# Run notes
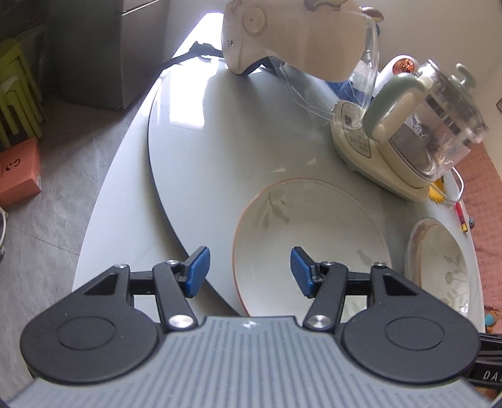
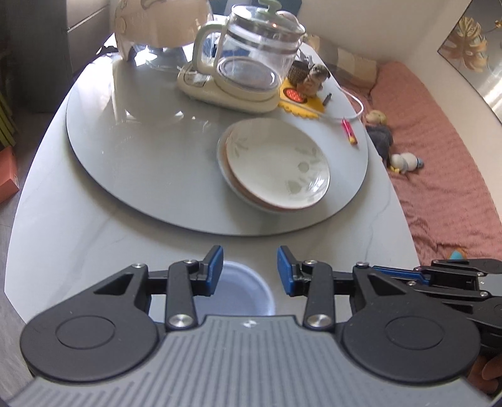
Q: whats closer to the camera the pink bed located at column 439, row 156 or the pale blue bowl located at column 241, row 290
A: the pale blue bowl
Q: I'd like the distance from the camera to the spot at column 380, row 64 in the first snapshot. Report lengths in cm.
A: 130.5 centimeters
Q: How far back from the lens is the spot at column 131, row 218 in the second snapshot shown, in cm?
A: 33.4 centimeters
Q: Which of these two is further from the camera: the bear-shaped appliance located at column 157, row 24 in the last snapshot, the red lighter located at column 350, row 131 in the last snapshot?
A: the red lighter
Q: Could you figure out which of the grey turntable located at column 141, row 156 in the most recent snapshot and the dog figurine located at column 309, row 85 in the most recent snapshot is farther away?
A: the dog figurine
